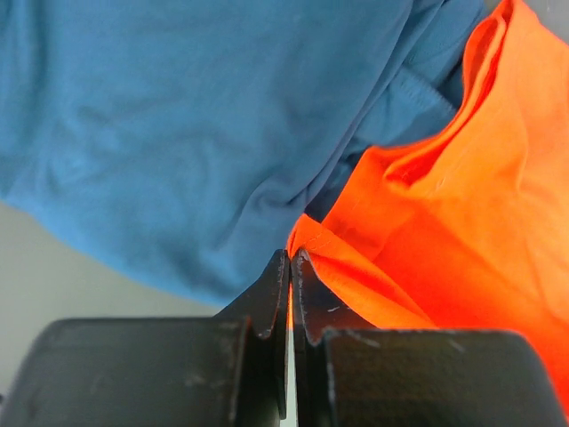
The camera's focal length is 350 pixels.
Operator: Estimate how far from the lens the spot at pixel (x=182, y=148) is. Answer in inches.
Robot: About 7.2 in
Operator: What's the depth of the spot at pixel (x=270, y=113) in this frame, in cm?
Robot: About 17.3 cm
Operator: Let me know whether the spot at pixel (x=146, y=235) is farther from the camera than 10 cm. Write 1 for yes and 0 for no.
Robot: 1
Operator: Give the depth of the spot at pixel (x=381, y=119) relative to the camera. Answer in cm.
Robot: About 17.8 cm
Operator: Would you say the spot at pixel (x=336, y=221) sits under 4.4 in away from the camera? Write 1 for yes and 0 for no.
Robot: 0
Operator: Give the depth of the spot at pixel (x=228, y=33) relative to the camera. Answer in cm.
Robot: About 17.2 cm
